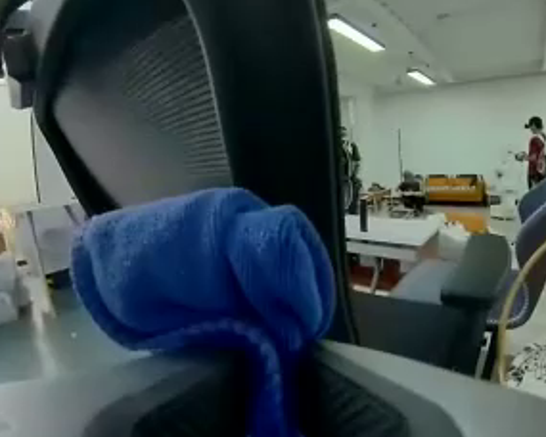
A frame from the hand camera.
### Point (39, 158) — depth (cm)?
238 cm

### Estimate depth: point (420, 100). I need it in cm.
512 cm

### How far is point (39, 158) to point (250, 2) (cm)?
329 cm

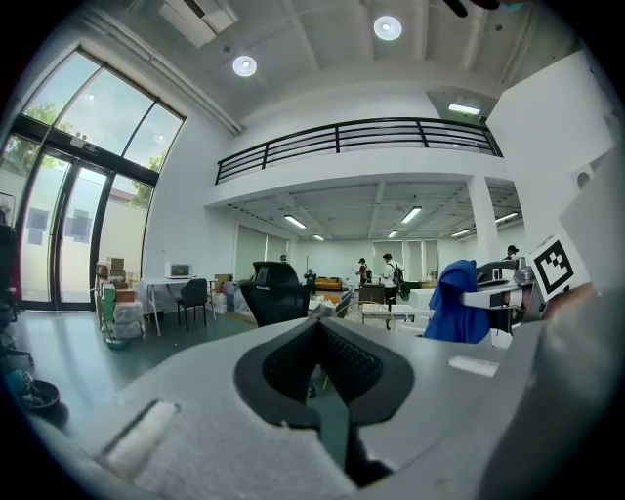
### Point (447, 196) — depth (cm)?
258 cm

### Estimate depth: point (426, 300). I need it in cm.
330 cm

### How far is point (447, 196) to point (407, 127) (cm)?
182 cm

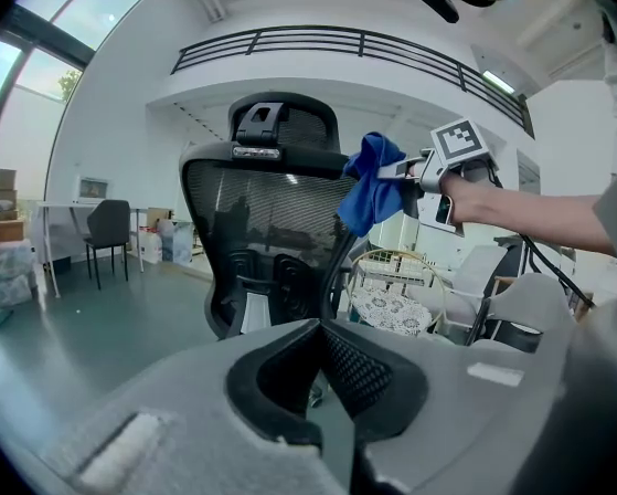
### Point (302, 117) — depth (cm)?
32 cm

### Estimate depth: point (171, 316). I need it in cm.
114 cm

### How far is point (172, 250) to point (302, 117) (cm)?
318 cm

